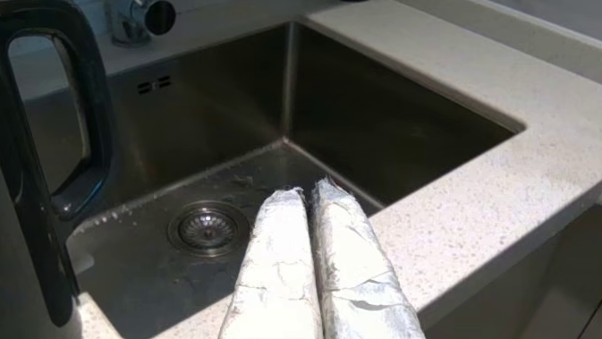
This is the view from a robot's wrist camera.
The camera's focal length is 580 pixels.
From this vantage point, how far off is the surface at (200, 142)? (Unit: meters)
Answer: 0.785
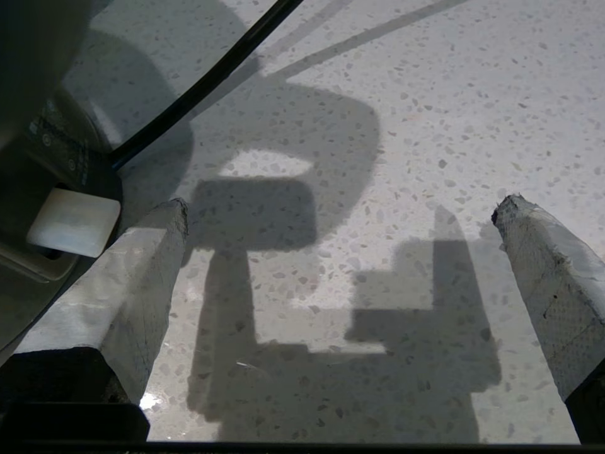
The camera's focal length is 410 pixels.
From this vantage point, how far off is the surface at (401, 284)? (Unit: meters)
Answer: 0.163
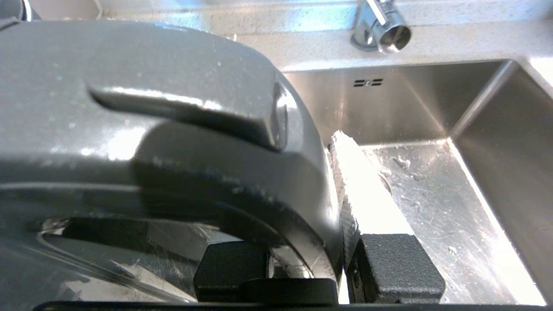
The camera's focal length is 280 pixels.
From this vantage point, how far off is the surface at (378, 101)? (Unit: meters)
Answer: 0.503
